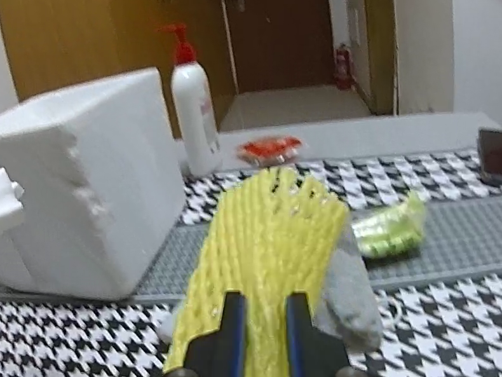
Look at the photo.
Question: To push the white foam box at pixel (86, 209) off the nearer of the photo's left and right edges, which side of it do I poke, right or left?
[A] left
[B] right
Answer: [B] right

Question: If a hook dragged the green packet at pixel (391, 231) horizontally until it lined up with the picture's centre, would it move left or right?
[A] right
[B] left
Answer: [B] left

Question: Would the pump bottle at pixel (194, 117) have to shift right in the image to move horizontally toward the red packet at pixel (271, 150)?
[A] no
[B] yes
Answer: [B] yes

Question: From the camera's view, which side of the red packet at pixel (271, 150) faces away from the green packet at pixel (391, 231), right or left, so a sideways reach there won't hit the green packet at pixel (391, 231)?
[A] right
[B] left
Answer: [B] left

